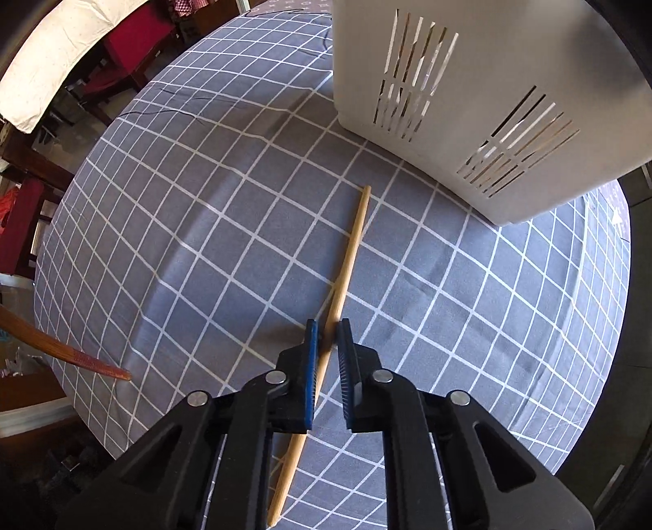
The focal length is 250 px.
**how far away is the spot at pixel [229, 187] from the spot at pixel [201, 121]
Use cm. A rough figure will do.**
Roughly 7 centimetres in a straight line.

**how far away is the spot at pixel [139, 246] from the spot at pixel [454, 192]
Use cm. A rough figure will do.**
Roughly 21 centimetres in a straight line.

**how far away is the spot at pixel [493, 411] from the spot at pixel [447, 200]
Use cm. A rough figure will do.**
Roughly 14 centimetres in a straight line.

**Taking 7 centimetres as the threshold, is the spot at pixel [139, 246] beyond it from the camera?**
Yes.

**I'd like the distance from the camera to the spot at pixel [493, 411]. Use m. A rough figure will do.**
The depth is 0.12 metres.

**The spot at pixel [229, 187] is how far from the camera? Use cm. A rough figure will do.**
14 centimetres or so.

